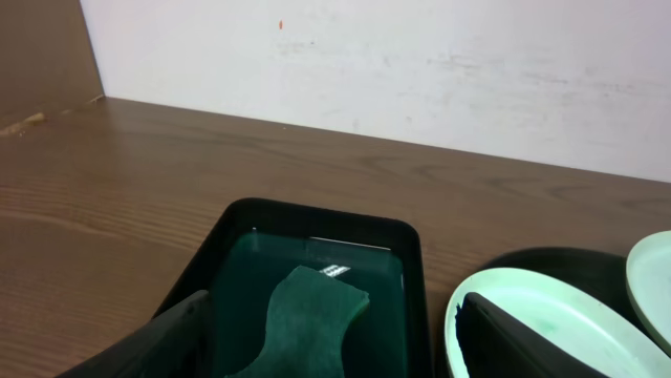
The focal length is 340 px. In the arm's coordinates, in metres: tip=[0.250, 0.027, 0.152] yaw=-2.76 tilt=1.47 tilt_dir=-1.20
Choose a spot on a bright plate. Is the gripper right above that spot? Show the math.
Bright plate: pixel (569, 318)
Spot straight below the gripper: below the picture
Offset right in the picture ≈ 0.214 m
Offset up in the picture ≈ 0.122 m
Picture right, in the arm's axes = (cos(yaw), sin(yaw)) = (cos(-2.76), sin(-2.76)) = (-0.928, -0.372)
Picture up, in the arm's axes = (-sin(yaw), cos(yaw)) = (0.372, -0.928)
Move = offset right · picture right + offset up · picture up = 0.214 · (-0.928, -0.372) + 0.122 · (0.372, -0.928) = (-0.153, -0.193) m
Target = tip + move = (0.250, 0.027) + (-0.153, -0.193) = (0.097, -0.166) m
Length of the move = √((-0.153)² + (-0.193)²) = 0.246 m
Lined up (within 0.02 m)? 0.246 ≥ 0.02, so no
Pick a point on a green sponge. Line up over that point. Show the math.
Green sponge: pixel (316, 305)
Spot straight below the gripper: below the picture
Offset right in the picture ≈ -0.001 m
Offset up in the picture ≈ 0.109 m
Picture right, in the arm's axes = (cos(yaw), sin(yaw)) = (cos(-2.76), sin(-2.76)) = (-0.928, -0.372)
Picture up, in the arm's axes = (-sin(yaw), cos(yaw)) = (0.372, -0.928)
Move = offset right · picture right + offset up · picture up = -0.001 · (-0.928, -0.372) + 0.109 · (0.372, -0.928) = (0.041, -0.101) m
Target = tip + move = (0.250, 0.027) + (0.041, -0.101) = (0.291, -0.074) m
Length of the move = √(0.041² + (-0.101)²) = 0.109 m
Already lined up (within 0.02 m)? 0.109 ≥ 0.02, so no
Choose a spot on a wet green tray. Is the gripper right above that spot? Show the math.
Wet green tray: pixel (271, 236)
Spot straight below the gripper: below the picture
Offset right in the picture ≈ -0.053 m
Offset up in the picture ≈ 0.214 m
Picture right, in the arm's axes = (cos(yaw), sin(yaw)) = (cos(-2.76), sin(-2.76)) = (-0.928, -0.372)
Picture up, in the arm's axes = (-sin(yaw), cos(yaw)) = (0.372, -0.928)
Move = offset right · picture right + offset up · picture up = -0.053 · (-0.928, -0.372) + 0.214 · (0.372, -0.928) = (0.129, -0.179) m
Target = tip + move = (0.250, 0.027) + (0.129, -0.179) = (0.379, -0.152) m
Length of the move = √(0.129² + (-0.179)²) = 0.221 m
Lined up (within 0.02 m)? 0.221 ≥ 0.02, so no
